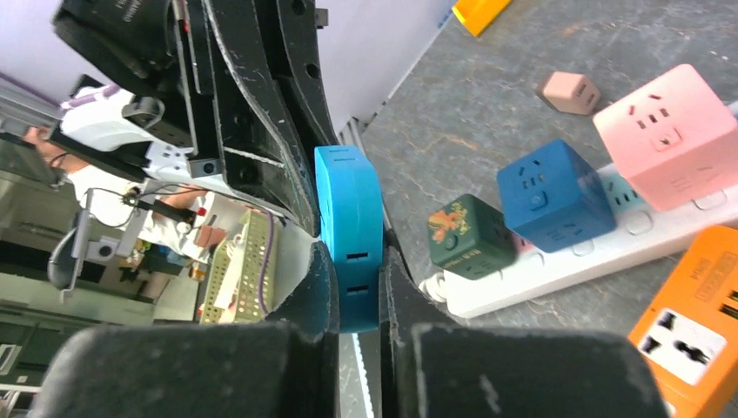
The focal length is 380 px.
**In the camera image, which way does the gripper travel when it goes straight from the green cube @ (470,237) over to the pink cube @ (667,130): right or left?**
right

**If a robot asked for the item further right, in the camera's view, chose wrongly, which did it take, the blue cube adapter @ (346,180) or the green cube @ (470,237)?**
the blue cube adapter

**Scanning the photo from right to left, which object comes up first: the white power strip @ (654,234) or the blue cube adapter?**
the white power strip

**Moving your eyes upward from the bottom of the picture, which do you hit first: the pink cube @ (667,130) or the green cube @ (470,237)?**
the green cube

**With depth measured from the camera, does `depth(the white power strip) < depth(the blue cube adapter)` hold?**
no

**Stretching a string straight from the camera to each, which of the blue cube adapter or the green cube @ (470,237) needs more string?**
the green cube

